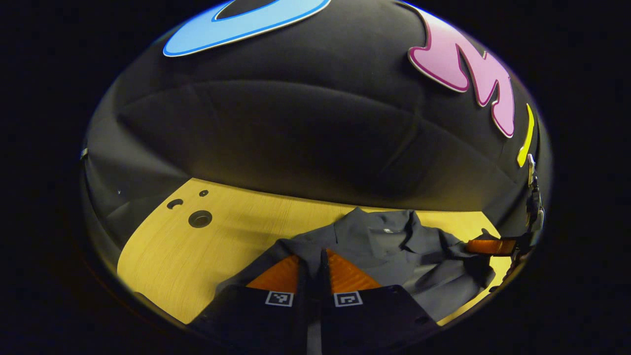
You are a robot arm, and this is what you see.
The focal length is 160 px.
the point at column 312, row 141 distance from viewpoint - 227 mm
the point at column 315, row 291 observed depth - 74 mm
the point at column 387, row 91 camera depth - 156 mm
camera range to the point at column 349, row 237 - 255 mm
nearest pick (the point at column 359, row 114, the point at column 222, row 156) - The point at column 359, row 114
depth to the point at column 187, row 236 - 199 mm
